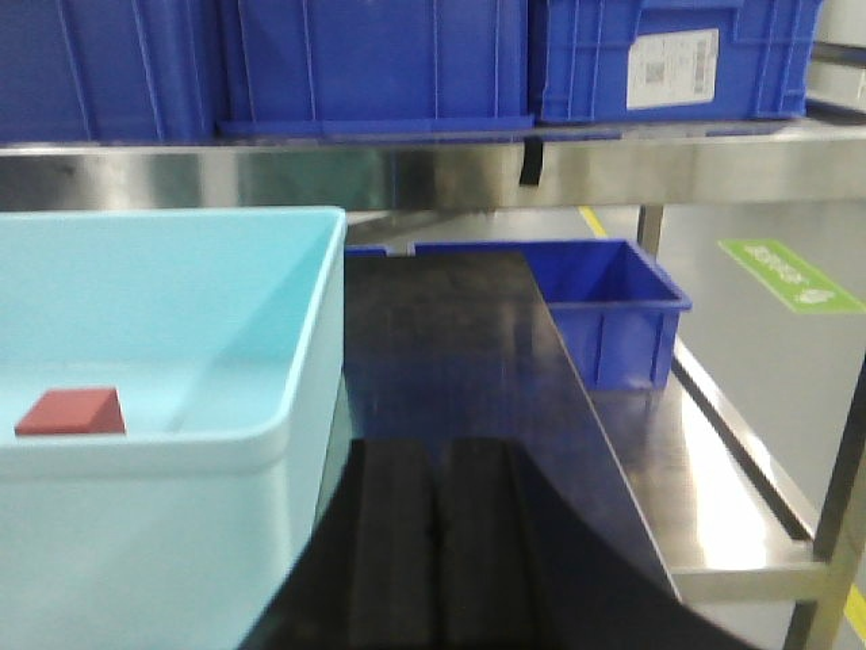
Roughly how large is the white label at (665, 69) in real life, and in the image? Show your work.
Physical size ≈ 9.2 cm
Endpoints: (628, 73), (716, 65)
Size in pixels = √((716 − 628)² + (73 − 65)²) = 88 px
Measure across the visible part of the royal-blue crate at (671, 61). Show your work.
Physical size ≈ 29.2 cm
Endpoints: (531, 61), (807, 61)
Size in pixels = 807 − 531 = 276 px
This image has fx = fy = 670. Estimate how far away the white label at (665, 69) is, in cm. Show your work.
Depth = focal length × physical size ÷ size in pixels = 670 × 9.2 ÷ 88 = 70.0 cm
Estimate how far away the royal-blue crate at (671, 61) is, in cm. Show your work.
Depth = focal length × physical size ÷ size in pixels = 670 × 29.2 ÷ 276 = 70.9 cm
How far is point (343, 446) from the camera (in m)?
0.370
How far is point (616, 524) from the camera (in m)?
0.313
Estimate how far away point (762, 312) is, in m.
2.301
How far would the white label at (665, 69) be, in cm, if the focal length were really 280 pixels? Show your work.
Depth = focal length × physical size ÷ size in pixels = 280 × 9.2 ÷ 88 = 29.3 cm
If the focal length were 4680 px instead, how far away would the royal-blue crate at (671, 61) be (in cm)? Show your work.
Depth = focal length × physical size ÷ size in pixels = 4680 × 29.2 ÷ 276 = 495.1 cm
